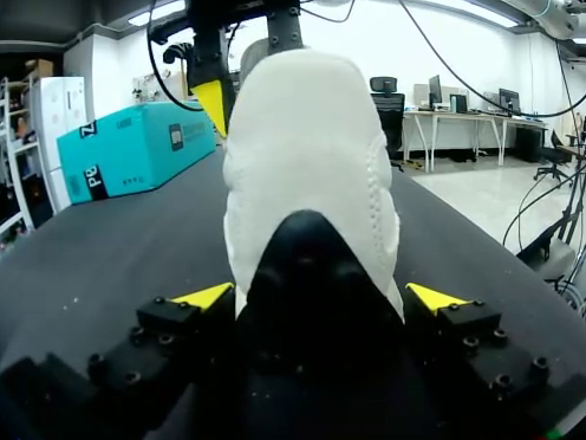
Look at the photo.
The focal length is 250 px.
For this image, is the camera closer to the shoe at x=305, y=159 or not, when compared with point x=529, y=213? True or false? true
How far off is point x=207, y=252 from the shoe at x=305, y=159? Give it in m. It comes to 0.151 metres.
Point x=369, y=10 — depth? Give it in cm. I'd estimate 229.8 centimetres.
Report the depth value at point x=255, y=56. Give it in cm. It's 13.7 centimetres away.
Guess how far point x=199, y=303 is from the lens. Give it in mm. The camera is 84 millimetres from point x=199, y=303.
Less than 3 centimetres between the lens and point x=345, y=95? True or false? false
